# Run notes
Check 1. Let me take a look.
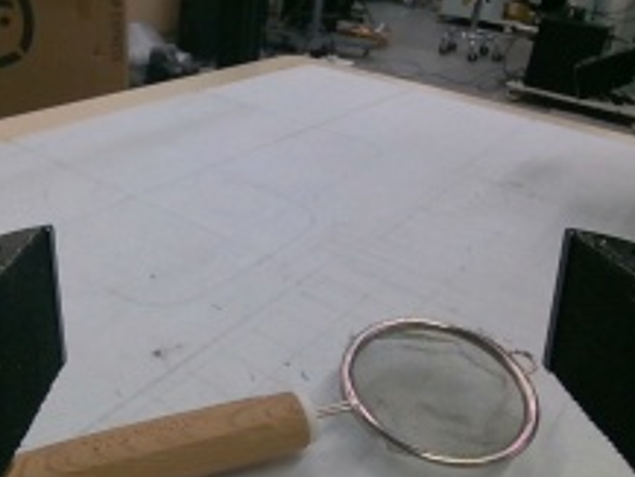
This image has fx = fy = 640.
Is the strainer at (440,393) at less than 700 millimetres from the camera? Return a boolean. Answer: True
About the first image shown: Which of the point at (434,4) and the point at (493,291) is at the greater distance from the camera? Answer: Probably the point at (434,4).
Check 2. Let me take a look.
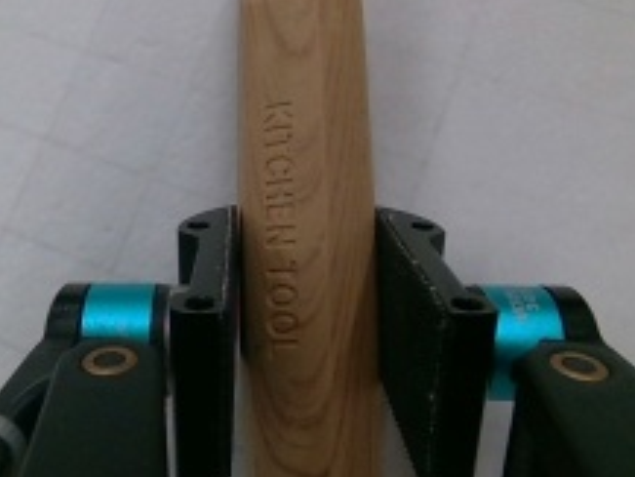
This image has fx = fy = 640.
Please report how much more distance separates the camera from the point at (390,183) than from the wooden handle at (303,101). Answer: by 28 millimetres
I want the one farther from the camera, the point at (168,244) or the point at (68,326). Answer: The farther one is the point at (168,244).
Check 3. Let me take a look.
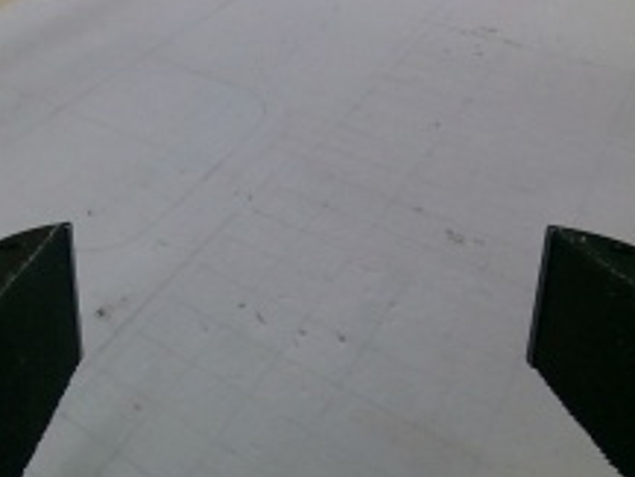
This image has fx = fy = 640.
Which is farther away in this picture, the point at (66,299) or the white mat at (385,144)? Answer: The white mat at (385,144) is further away.
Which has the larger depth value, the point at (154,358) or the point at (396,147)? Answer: Probably the point at (396,147).
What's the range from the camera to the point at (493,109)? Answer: Depth: 357 millimetres.
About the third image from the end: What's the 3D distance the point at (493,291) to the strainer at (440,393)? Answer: I'd say 96 millimetres.
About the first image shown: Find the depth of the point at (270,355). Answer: Approximately 265 millimetres.
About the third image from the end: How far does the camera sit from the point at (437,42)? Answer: 3401 millimetres or so.
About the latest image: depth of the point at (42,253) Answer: Approximately 89 millimetres.
